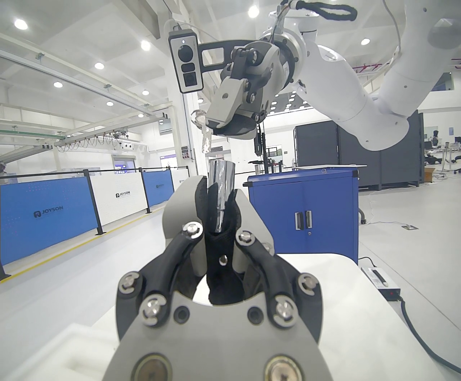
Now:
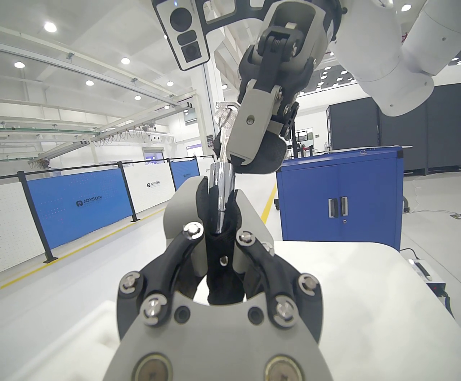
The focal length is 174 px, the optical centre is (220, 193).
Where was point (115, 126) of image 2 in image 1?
[83, 131]
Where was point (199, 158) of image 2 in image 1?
[173, 168]
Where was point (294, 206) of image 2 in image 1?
[265, 219]
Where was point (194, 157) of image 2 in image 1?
[168, 167]
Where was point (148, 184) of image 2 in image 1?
[117, 195]
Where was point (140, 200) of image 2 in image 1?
[107, 211]
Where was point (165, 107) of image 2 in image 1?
[139, 115]
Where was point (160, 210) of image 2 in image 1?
[130, 222]
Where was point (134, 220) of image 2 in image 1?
[99, 233]
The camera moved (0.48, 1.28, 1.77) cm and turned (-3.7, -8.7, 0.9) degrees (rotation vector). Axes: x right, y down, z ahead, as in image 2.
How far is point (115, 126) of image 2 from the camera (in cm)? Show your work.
Same point in image 1: (83, 131)
Lens distortion: too large to triangulate
Depth ~ 616.5 cm
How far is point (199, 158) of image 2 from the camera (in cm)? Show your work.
Same point in image 1: (173, 168)
Lens distortion: small
Without the rotation = (173, 168) rotated by (3.7, 8.7, -0.9) degrees = (200, 158)
Shift in x = 200 - 199 = 1 px, too small to triangulate
Depth ~ 618.4 cm
